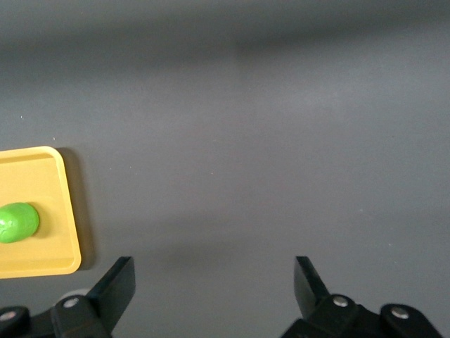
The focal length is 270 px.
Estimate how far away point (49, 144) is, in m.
0.554
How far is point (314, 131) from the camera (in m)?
0.502
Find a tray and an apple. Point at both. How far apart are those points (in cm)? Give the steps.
Tray: at (67, 225), depth: about 57.0 cm
Apple: at (17, 222), depth: about 51.8 cm
Gap in the image plane: about 6.7 cm
Depth gap = 57.0 - 51.8 = 5.2 cm
Distance = sqrt(gap in the image plane^2 + depth gap^2) = sqrt(6.7^2 + 5.2^2) = 8.5 cm
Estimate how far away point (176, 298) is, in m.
0.571
